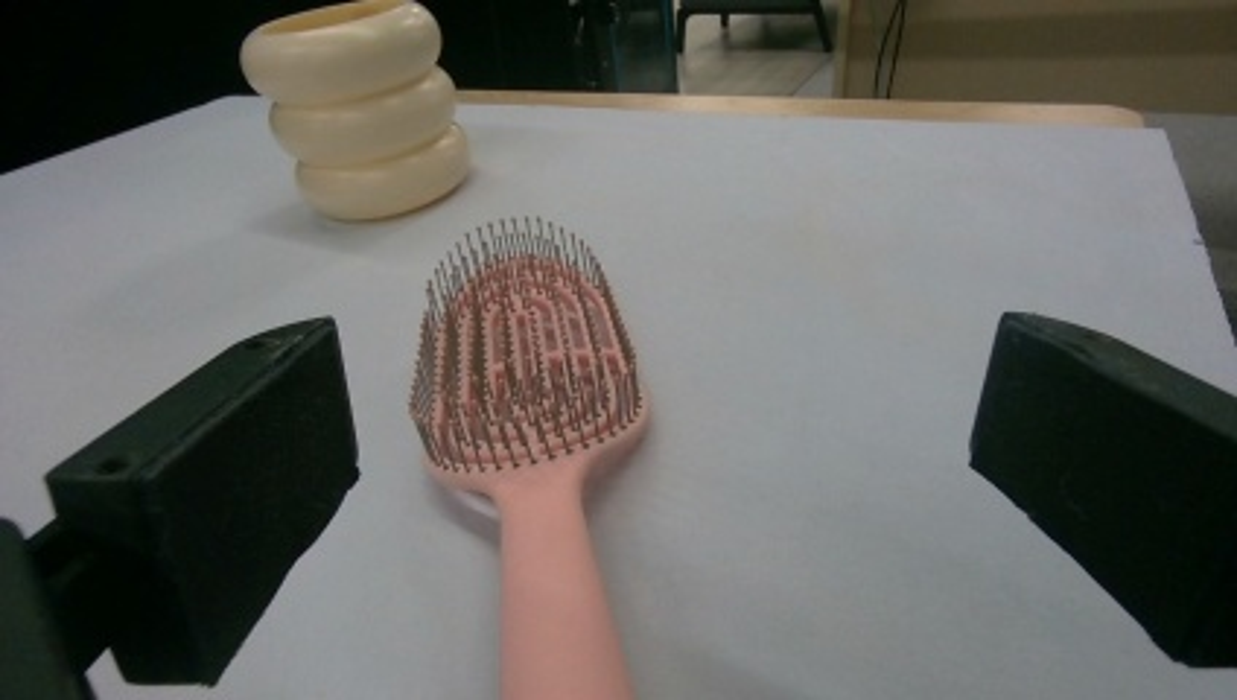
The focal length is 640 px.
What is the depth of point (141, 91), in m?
0.84
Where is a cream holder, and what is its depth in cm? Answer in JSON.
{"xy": [342, 59], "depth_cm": 30.5}
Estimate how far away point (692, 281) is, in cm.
26.3
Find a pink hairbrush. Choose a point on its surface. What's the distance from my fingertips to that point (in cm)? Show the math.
Where the fingertips would meet: at (667, 386), depth ≈ 11.2 cm
Pink hairbrush: at (529, 403), depth ≈ 19.6 cm
Ahead = object depth - fingertip depth = 19.6 - 11.2 = 8.4 cm
Right of the fingertips ≈ -3.6 cm
Down from the fingertips ≈ 1.0 cm
Straight-line distance = sqrt(ahead^2 + right^2 + down^2) = sqrt(8.4^2 + (-3.6)^2 + 1.0^2) = 9.2 cm
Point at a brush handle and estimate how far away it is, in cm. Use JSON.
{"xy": [564, 663], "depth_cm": 12.1}
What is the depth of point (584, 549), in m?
0.14
